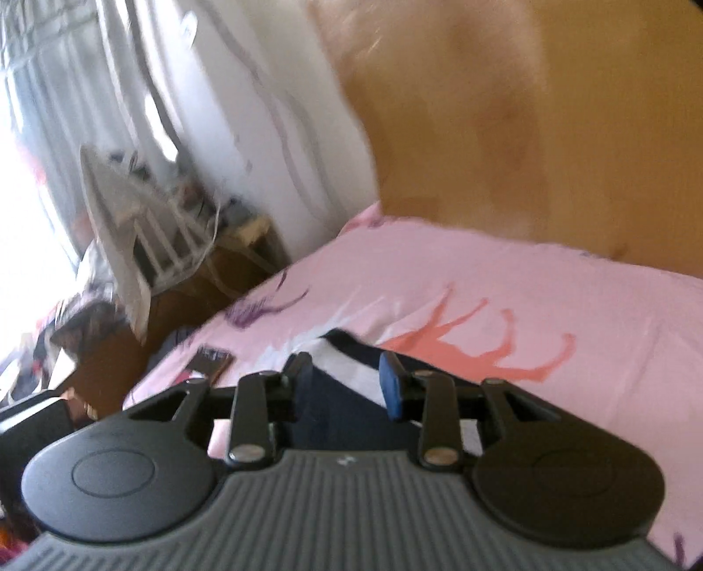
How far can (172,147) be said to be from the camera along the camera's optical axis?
0.974 metres

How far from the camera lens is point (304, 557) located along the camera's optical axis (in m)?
0.034

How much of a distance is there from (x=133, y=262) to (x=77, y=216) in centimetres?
124.1

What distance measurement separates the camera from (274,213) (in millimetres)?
721

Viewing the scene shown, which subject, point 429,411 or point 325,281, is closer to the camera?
point 429,411

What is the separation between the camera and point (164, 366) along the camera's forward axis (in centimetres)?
47.3

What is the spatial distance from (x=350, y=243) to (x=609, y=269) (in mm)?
458

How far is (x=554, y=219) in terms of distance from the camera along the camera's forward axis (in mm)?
384

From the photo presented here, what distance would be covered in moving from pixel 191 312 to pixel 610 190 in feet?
2.666

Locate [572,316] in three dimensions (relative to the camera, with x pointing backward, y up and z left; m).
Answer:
(-0.294, -0.031, -0.235)

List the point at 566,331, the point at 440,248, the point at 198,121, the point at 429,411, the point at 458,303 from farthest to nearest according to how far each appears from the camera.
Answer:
the point at 198,121 > the point at 440,248 > the point at 458,303 > the point at 566,331 > the point at 429,411

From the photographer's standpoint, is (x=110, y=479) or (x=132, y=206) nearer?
(x=110, y=479)

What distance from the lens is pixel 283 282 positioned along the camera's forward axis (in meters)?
0.587

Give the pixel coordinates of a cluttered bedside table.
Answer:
[211, 246]

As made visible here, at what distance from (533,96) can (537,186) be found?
4.87 inches

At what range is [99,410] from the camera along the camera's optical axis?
54.8cm

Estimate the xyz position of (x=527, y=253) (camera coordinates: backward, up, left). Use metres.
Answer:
(-0.421, 0.047, -0.250)

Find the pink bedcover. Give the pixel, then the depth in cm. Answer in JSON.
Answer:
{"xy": [527, 299], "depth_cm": 34.5}

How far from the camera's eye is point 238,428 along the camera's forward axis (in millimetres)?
65
